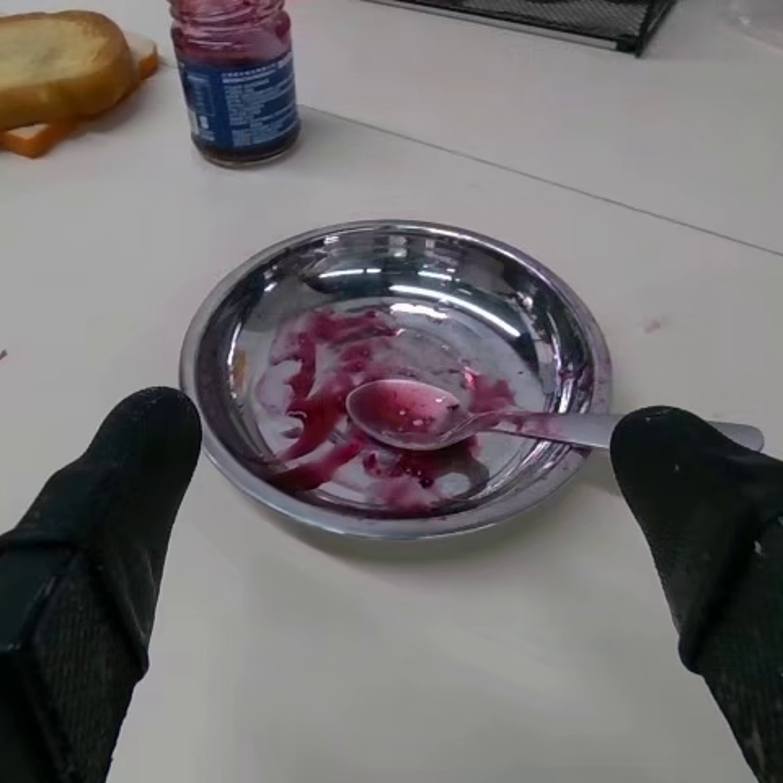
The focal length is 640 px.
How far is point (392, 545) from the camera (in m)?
0.19
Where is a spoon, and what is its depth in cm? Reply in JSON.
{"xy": [410, 415], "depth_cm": 21.7}
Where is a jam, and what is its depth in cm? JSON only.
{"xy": [234, 48], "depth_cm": 28.8}
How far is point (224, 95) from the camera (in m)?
0.30
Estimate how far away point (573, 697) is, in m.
0.16
